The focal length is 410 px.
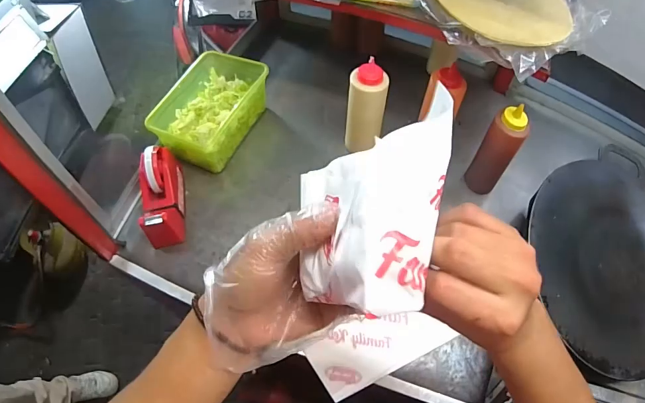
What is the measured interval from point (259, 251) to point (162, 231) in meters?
0.41

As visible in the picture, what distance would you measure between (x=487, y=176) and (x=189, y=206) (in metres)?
0.52

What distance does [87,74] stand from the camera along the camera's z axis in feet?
5.30

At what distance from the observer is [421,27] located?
0.53 metres

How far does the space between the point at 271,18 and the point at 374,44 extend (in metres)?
0.26

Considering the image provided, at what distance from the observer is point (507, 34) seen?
44.5cm

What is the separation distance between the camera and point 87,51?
1.56 metres

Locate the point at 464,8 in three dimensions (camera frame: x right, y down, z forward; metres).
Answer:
(0.180, -0.255, 0.464)

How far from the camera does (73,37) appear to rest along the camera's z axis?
56.67 inches

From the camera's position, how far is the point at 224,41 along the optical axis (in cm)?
120.7

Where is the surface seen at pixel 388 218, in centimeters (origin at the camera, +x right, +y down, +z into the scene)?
(3.2, 0.8, 20.0)

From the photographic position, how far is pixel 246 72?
2.491ft

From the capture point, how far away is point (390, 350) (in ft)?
1.87

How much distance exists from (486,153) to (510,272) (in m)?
0.45

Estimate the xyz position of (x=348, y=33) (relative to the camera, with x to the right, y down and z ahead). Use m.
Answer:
(0.055, -0.371, 0.843)

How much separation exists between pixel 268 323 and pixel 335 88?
64.2 centimetres

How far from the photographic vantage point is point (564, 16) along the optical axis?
0.47 meters
